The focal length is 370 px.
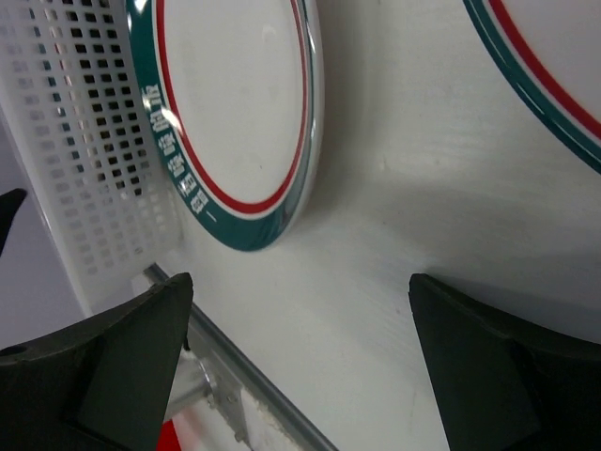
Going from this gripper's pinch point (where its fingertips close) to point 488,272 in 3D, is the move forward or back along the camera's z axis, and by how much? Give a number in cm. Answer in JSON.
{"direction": "back", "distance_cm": 2.3}

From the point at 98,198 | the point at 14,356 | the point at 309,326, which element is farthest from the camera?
the point at 98,198

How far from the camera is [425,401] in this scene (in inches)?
6.67

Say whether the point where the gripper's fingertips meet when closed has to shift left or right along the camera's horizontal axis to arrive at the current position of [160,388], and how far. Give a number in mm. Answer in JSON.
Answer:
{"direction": "left", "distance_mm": 44}

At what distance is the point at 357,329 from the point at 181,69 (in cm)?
21.3

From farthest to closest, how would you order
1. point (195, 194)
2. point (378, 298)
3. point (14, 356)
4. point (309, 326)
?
point (195, 194) > point (309, 326) > point (378, 298) > point (14, 356)

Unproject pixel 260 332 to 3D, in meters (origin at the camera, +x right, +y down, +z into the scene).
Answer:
(-0.035, 0.083, 0.295)

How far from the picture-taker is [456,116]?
0.389 ft

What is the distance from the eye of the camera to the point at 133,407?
0.323ft

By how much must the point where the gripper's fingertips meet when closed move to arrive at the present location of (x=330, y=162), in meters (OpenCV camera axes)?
(0.014, -0.054, 0.023)

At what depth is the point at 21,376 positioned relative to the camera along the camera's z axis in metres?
0.060

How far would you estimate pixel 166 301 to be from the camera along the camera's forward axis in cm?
12.2

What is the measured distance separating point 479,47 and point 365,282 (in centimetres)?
10.8

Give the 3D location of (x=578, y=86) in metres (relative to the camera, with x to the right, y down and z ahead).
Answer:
(0.068, -0.035, 0.091)

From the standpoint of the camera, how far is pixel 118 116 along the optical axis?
30.6 centimetres

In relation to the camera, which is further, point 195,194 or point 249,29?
point 195,194

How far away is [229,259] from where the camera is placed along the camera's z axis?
0.981 feet

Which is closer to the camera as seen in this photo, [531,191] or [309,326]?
[531,191]

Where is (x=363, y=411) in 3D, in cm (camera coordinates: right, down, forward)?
(3.4, 10.6, 21.3)

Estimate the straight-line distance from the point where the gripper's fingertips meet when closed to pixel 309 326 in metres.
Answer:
0.091

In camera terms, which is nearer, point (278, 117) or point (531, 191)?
point (531, 191)

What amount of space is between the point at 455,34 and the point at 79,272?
0.306 meters

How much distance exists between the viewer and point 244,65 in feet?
0.661

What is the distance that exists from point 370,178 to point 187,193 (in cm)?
15.8

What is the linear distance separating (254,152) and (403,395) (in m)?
0.154

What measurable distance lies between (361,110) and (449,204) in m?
0.051

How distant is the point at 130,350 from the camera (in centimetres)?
9.7
